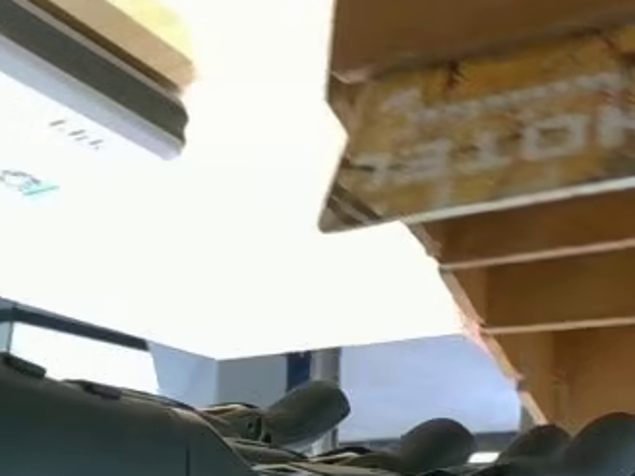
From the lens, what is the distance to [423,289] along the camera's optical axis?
0.505m

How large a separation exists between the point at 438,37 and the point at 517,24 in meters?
0.012

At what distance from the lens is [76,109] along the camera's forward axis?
25.5cm

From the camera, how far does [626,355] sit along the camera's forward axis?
20.2 cm

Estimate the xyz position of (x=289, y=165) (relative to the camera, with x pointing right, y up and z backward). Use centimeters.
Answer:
(-1.0, 3.0, -35.0)

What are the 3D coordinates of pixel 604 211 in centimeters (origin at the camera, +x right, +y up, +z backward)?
(5.2, 0.5, -14.6)

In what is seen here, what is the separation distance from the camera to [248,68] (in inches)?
10.95

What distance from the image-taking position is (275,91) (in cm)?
29.2

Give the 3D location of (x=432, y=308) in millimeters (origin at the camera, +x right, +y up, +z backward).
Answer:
(78, -47, -551)

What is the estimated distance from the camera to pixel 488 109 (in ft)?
0.360

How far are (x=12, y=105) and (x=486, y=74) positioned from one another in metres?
0.176

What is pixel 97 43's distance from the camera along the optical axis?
0.270m

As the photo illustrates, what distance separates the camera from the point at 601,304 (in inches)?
6.52

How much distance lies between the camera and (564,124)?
0.100m

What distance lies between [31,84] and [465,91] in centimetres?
16.3

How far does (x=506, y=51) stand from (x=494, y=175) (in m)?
0.027
